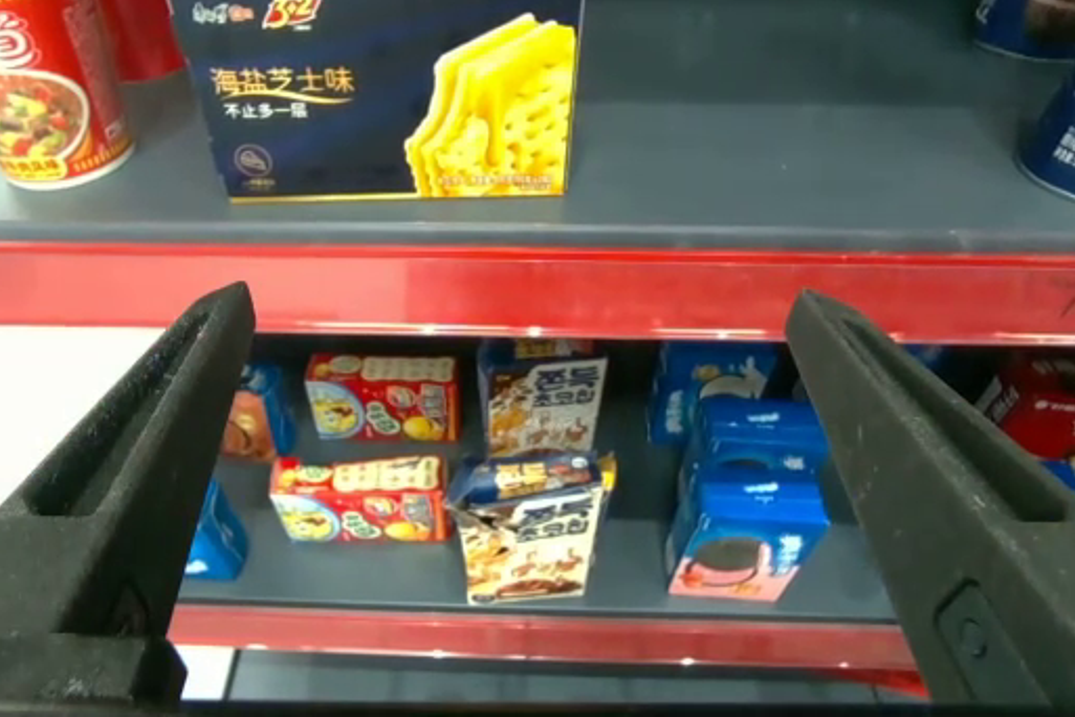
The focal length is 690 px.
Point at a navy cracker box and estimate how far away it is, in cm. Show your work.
Location: (386, 70)
Endpoints: (193, 81), (573, 81)
Size in the image = 573 - 193 = 380 px
True size ≈ 15.7 cm
Depth = focal length * true size / size in the image = 690 * 15.7 / 380 = 28.5 cm
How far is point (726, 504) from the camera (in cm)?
51.6
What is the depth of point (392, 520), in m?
0.611
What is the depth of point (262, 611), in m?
0.602
